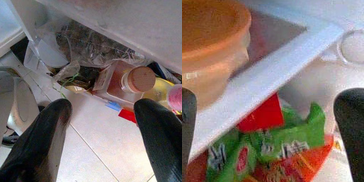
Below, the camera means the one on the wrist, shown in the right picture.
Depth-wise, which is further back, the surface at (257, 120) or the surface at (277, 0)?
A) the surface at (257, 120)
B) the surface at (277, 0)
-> B
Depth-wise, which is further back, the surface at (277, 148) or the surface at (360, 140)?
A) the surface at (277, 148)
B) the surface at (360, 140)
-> A
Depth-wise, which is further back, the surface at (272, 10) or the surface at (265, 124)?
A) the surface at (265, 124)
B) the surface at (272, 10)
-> B
